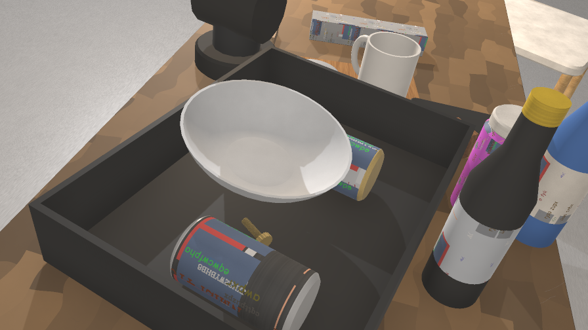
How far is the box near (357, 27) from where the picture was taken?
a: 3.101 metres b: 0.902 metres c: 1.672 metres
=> b
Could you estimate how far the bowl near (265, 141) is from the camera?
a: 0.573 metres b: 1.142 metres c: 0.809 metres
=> a
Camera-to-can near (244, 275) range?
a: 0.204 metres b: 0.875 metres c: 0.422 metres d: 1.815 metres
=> c
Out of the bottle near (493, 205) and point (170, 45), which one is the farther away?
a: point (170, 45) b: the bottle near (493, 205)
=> a
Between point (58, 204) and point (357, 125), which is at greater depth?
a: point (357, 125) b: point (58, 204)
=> a
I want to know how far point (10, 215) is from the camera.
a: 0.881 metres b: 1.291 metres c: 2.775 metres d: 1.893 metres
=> b
